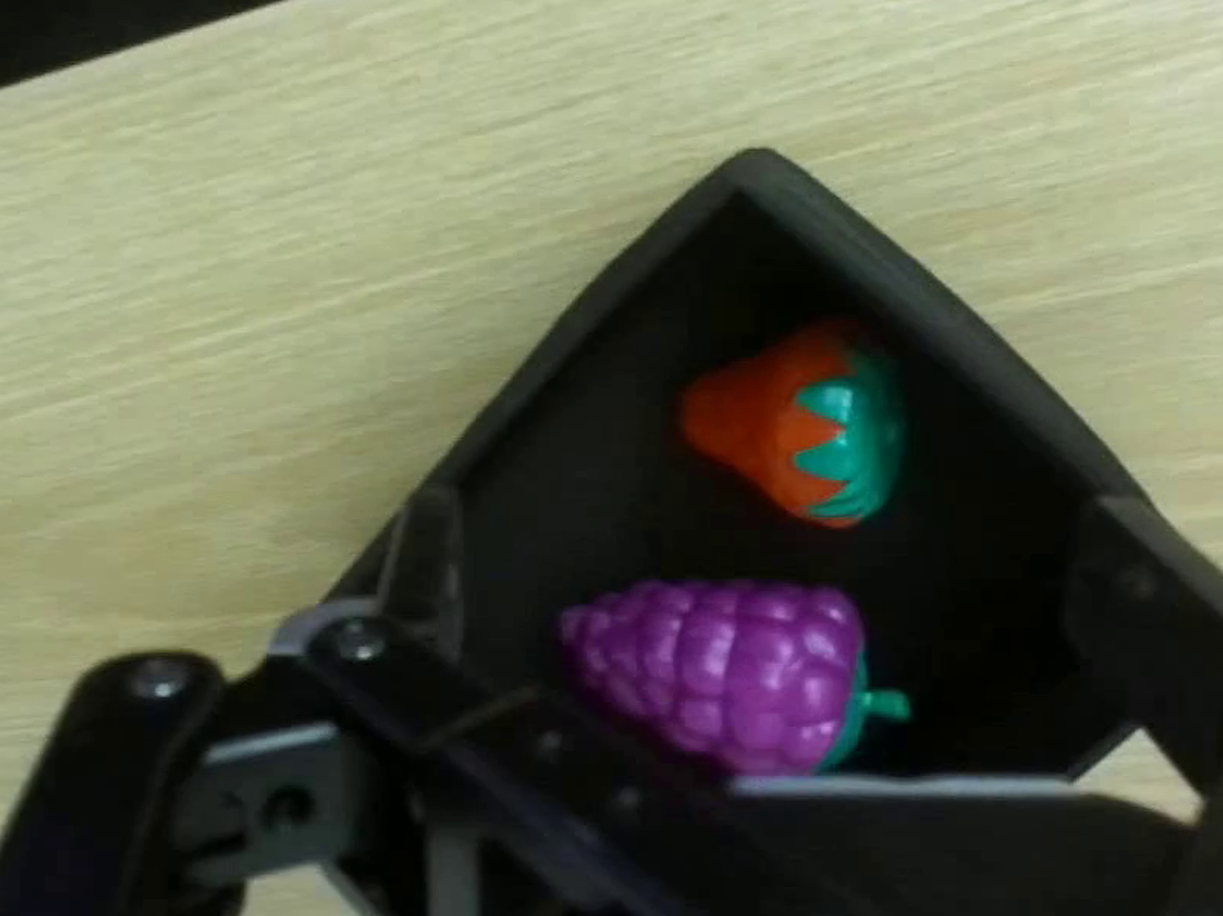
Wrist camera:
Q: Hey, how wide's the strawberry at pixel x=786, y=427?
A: Around 4.1 cm across.
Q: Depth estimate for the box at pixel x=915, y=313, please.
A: Its depth is about 23.1 cm.
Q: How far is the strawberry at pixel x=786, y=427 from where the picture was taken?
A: Estimated at 24.7 cm.
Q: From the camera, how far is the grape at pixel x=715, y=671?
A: That's 26.0 cm.
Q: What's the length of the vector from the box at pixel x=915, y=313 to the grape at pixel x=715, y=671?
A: It comes to 9.3 cm.
